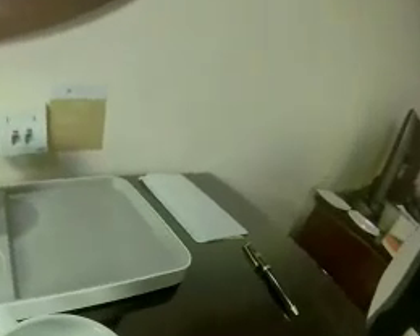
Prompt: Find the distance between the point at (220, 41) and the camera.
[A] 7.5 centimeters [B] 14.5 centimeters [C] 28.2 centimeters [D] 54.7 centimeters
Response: D

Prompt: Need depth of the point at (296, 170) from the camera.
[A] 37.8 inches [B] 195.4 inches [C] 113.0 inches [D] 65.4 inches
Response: A

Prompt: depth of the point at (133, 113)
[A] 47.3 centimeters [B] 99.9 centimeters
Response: A

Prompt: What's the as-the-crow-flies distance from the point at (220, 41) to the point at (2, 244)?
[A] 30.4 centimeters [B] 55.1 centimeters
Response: B

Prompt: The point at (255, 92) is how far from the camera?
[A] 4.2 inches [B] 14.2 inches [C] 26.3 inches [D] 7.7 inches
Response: C

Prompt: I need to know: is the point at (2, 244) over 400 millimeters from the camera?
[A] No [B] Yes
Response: A

